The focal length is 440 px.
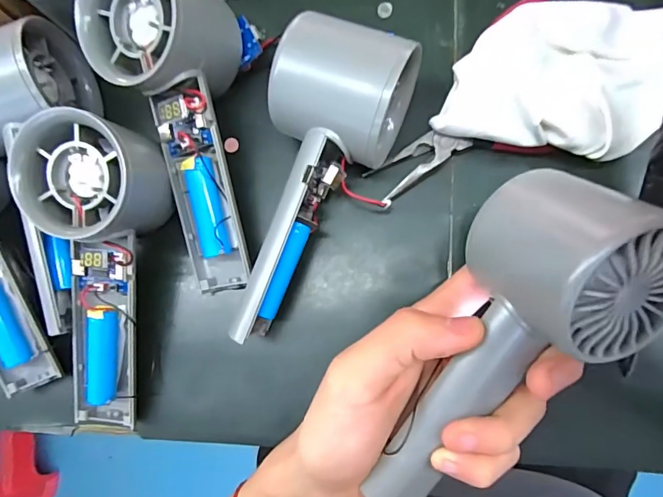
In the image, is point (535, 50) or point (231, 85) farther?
point (231, 85)

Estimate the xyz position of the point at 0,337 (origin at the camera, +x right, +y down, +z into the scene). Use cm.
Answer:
(-18.0, 5.0, 23.3)

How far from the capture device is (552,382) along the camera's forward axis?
0.159m

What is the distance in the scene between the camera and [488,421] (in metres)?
0.170

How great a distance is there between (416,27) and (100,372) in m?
0.251

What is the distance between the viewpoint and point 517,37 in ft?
0.719

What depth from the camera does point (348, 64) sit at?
0.636ft

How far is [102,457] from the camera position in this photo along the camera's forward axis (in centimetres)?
97.5

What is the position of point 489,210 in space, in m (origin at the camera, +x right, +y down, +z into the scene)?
(0.063, -0.014, 0.177)

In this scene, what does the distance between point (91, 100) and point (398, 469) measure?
0.264 m

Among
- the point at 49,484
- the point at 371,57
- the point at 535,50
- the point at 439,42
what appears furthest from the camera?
the point at 49,484

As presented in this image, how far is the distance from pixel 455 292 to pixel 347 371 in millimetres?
64

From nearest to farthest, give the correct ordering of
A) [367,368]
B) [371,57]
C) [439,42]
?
[367,368] → [371,57] → [439,42]

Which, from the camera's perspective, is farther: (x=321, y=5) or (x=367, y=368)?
(x=321, y=5)

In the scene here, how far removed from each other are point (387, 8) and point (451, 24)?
0.036 m

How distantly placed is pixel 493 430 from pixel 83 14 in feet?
0.849

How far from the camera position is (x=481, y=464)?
6.67 inches

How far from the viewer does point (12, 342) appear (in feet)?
0.770

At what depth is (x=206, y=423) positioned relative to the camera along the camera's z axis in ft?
0.764

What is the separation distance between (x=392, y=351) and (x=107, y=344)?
15.5 cm

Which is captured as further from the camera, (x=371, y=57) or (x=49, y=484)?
(x=49, y=484)

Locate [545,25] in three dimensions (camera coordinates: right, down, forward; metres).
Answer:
(0.101, -0.103, 0.217)

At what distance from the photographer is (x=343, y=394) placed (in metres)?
0.162
